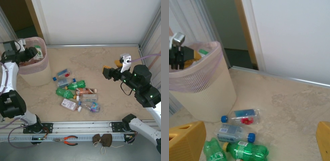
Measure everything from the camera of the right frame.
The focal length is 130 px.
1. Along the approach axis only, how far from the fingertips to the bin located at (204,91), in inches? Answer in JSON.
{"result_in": 13.1}
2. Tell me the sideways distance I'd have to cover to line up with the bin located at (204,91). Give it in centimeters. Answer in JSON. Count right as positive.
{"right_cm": -20.5}
